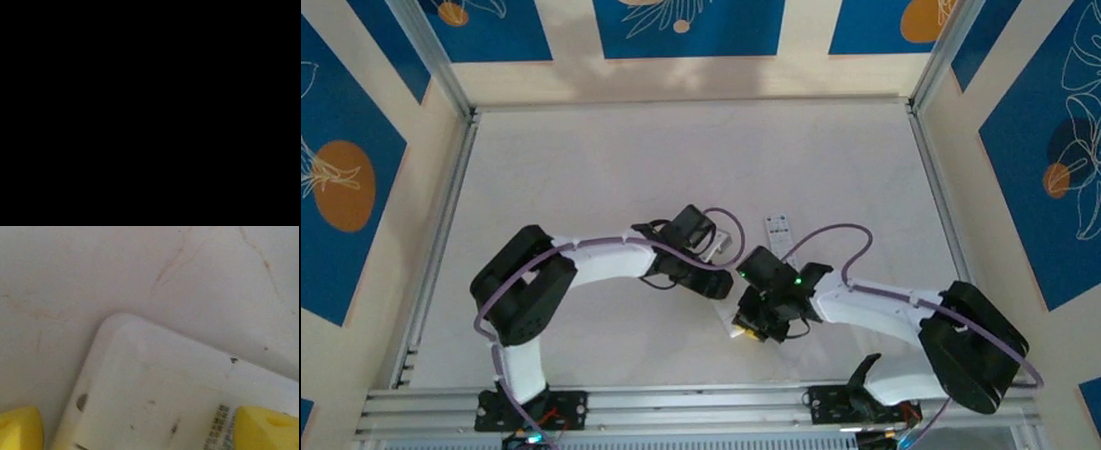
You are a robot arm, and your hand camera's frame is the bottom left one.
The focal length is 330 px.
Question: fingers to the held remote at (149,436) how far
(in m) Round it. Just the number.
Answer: 0.01

